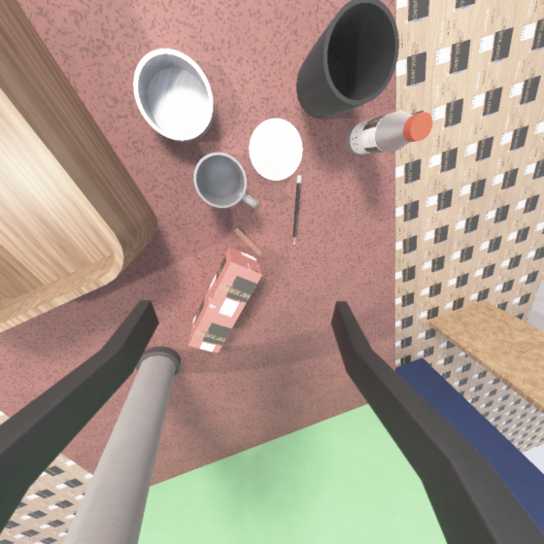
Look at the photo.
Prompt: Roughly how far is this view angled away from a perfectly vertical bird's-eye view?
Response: about 28°

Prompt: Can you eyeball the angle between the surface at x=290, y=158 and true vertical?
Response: about 90°

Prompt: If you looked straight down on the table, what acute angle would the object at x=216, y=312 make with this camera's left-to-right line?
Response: about 61°

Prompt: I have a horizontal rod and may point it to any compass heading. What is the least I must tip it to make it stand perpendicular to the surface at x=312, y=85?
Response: about 1°

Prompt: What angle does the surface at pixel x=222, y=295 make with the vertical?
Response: about 90°

